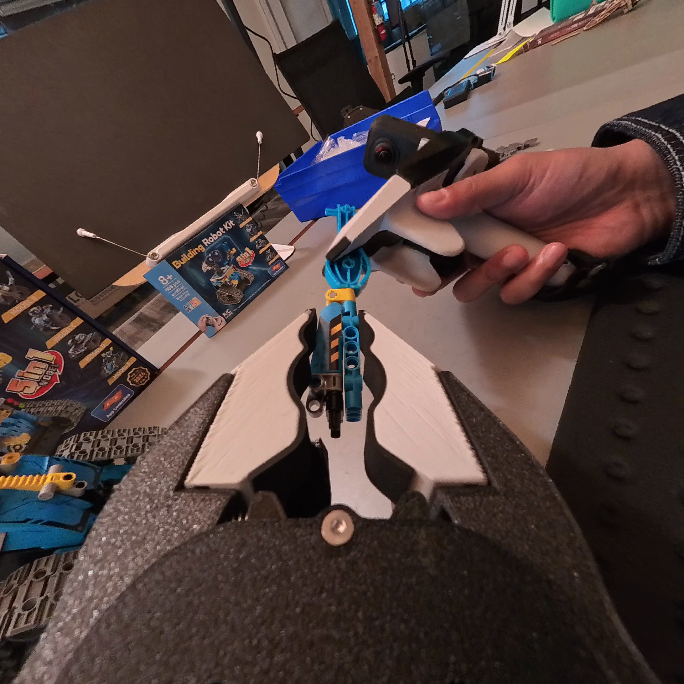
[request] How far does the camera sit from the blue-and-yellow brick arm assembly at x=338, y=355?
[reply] From the viewpoint of this photo, the blue-and-yellow brick arm assembly at x=338, y=355 is 13.0cm away.
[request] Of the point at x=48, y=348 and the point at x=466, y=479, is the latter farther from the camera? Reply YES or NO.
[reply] NO
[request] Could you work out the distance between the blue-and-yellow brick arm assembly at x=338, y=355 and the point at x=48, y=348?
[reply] Going straight from the blue-and-yellow brick arm assembly at x=338, y=355 to the point at x=48, y=348 covers 42.7cm.
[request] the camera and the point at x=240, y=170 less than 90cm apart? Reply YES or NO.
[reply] YES
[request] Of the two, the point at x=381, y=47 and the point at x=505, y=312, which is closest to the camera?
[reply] Of the point at x=381, y=47 and the point at x=505, y=312, the camera is closer to the point at x=505, y=312.
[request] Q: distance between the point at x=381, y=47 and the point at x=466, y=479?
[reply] The point at x=381, y=47 and the point at x=466, y=479 are 479.2cm apart.
